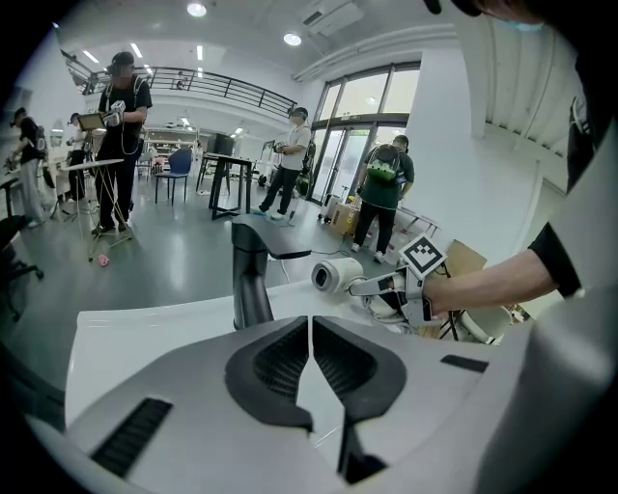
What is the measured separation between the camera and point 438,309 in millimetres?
190

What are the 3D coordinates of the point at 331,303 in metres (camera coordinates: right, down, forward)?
(0.054, 0.129, 0.315)

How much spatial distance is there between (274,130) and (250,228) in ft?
22.516

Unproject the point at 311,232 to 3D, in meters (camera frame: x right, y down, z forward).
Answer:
(0.051, -0.209, 2.080)

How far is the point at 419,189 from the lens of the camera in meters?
1.931

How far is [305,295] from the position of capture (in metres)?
0.306

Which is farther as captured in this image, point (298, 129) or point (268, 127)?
point (268, 127)

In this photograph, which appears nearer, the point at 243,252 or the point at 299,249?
the point at 299,249

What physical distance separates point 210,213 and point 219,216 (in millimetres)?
211

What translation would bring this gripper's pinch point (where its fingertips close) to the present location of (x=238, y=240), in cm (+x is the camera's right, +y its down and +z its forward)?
(-7.2, -5.9, 1.9)

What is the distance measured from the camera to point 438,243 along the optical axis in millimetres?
1789

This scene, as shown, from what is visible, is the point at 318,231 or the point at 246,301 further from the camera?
the point at 318,231

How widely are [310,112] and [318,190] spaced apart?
9.781ft

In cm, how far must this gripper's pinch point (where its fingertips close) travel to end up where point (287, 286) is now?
20.6

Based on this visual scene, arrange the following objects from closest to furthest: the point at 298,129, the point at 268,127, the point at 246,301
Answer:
the point at 246,301, the point at 298,129, the point at 268,127

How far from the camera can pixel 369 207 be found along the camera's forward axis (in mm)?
1630

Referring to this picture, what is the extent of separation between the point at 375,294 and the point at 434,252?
0.423ft

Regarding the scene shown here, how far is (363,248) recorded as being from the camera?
7.017 ft

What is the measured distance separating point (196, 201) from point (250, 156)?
1.249 meters

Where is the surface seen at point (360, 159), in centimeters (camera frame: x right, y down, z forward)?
(123.8, -204.3, 301.4)

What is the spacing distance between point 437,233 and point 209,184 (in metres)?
4.839

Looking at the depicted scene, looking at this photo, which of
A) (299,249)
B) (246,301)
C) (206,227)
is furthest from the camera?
(206,227)

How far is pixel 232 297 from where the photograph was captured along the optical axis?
0.232 meters

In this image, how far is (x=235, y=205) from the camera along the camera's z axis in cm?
223.4

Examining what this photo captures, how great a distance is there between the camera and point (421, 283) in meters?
0.197

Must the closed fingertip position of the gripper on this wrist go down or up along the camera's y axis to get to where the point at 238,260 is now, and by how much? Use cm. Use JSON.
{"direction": "up", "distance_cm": 3.9}

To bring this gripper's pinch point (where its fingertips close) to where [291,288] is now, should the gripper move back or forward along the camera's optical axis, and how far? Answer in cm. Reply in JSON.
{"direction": "forward", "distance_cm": 19.4}
